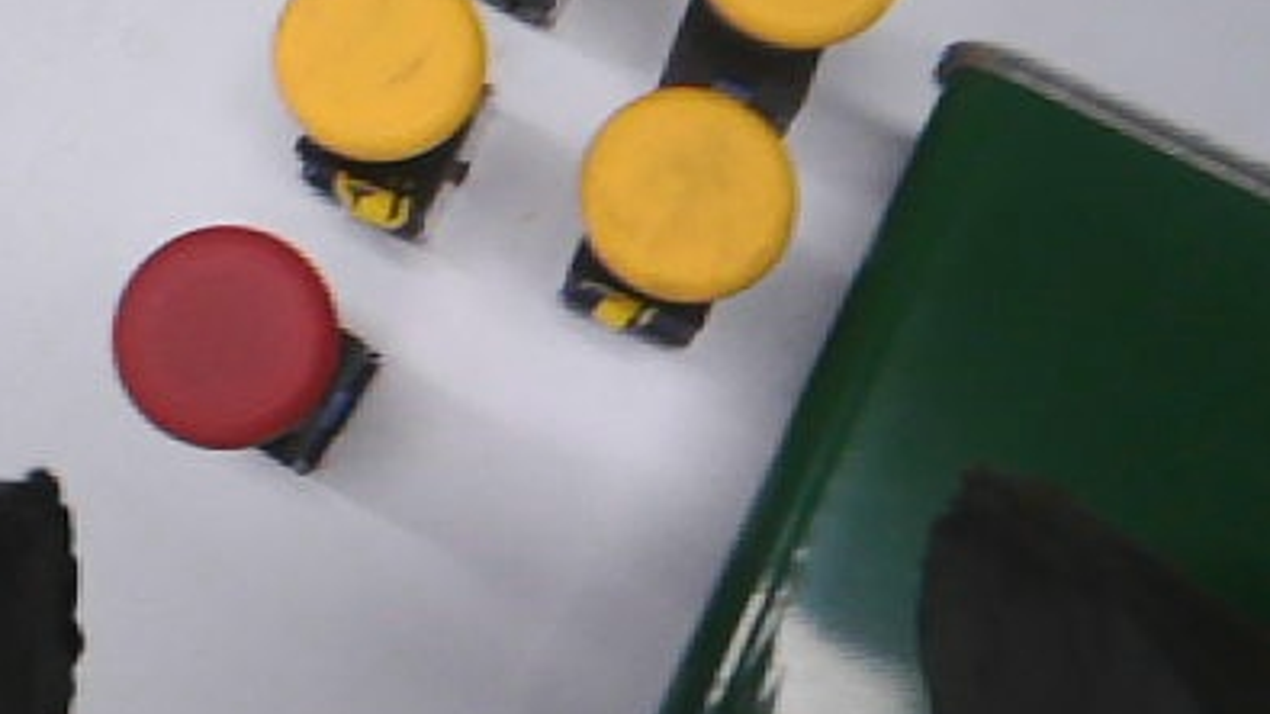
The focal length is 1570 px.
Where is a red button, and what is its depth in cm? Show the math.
Location: (223, 329)
Edge pixels: (147, 260), (304, 417)
Apparent span = sqrt((304 - 147)^2 + (417 - 260)^2) = 222 px
Real span ≈ 3.8 cm
Distance = focal length * real span / apparent span = 1570 * 3.8 / 222 = 26.9 cm
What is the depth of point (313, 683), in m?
0.328
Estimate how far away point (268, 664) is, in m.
0.328
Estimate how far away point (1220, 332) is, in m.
0.277
